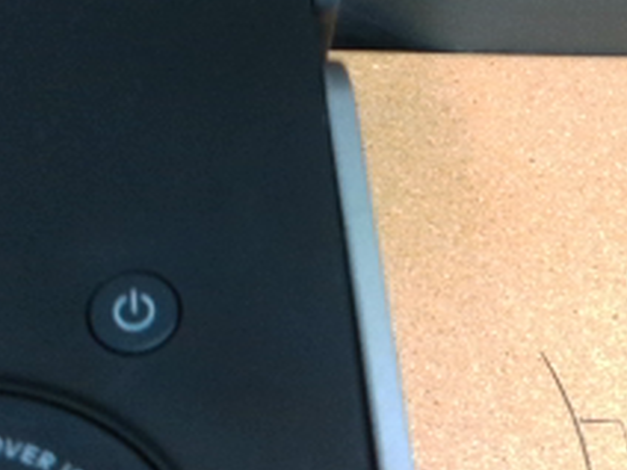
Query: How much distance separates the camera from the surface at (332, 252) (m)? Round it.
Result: 0.14
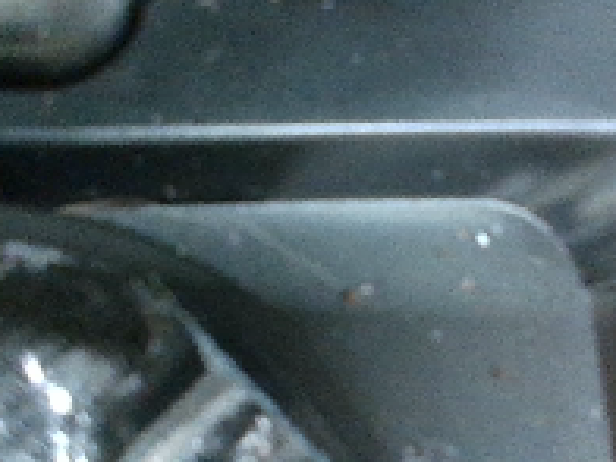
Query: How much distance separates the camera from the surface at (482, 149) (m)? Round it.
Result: 0.06
